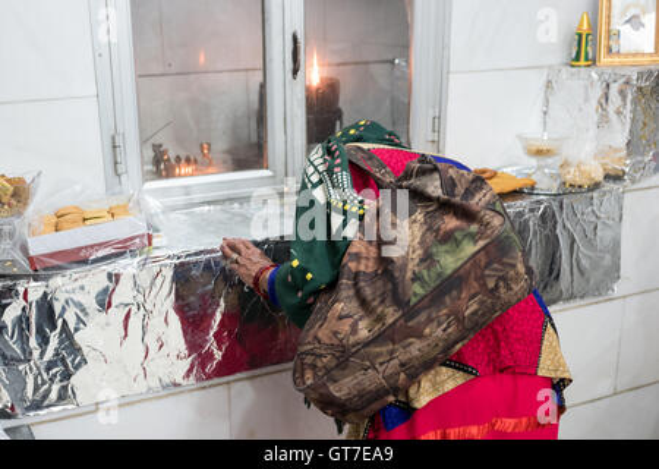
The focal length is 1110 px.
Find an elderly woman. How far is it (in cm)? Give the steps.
Location: (470, 375)
Endpoints: (303, 188), (555, 437)
Size in the image = sqrt((555 - 303)^2 + (437 - 188)^2) = 354 px
Real size ≈ 74.8 cm
Depth = focal length * real size / size in the image = 1110 * 74.8 / 354 = 234.5 cm
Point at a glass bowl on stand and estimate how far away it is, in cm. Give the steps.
Location: (544, 160)
Endpoints: (536, 134), (551, 192)
Size in the image = sqrt((551 - 536)^2 + (192 - 134)^2) = 60 px
Real size ≈ 16.1 cm
Depth = focal length * real size / size in the image = 1110 * 16.1 / 60 = 297.9 cm
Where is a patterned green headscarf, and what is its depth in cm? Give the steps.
Location: (325, 219)
Endpoints: (290, 318), (360, 120)
Size in the image = sqrt((360 - 290)^2 + (318 - 120)^2) = 210 px
Real size ≈ 42.6 cm
Depth = focal length * real size / size in the image = 1110 * 42.6 / 210 = 225.2 cm
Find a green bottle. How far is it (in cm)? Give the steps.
Location: (583, 44)
Endpoints: (580, 66), (586, 12)
Size in the image = sqrt((586 - 580)^2 + (66 - 12)^2) = 54 px
Real size ≈ 15.0 cm
Depth = focal length * real size / size in the image = 1110 * 15.0 / 54 = 308.3 cm
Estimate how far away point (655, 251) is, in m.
3.323
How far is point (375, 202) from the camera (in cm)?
224.6
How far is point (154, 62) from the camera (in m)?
2.740
